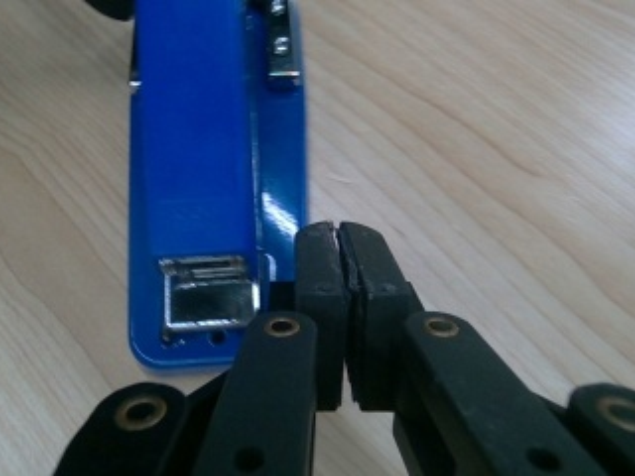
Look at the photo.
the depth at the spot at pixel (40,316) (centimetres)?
That's 12.1 cm.
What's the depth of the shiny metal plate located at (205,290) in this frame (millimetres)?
The depth is 102 mm.
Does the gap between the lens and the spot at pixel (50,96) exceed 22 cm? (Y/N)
N
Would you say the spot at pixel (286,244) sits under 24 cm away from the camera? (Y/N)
Y
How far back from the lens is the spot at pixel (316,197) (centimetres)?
13.8 cm from the camera.
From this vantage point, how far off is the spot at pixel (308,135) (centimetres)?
I'd say 14.5 cm.
